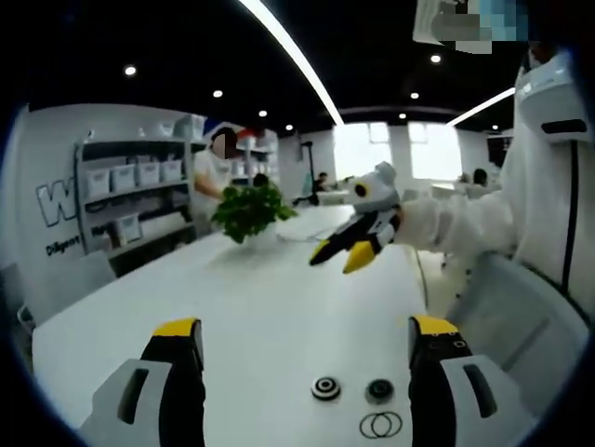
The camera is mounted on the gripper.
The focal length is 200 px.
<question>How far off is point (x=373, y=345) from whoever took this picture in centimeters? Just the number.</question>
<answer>31</answer>
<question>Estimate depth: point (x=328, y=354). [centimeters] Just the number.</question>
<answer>30</answer>
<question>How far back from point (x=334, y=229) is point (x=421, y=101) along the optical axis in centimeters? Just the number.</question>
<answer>214</answer>
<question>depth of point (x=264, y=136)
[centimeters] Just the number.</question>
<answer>420</answer>
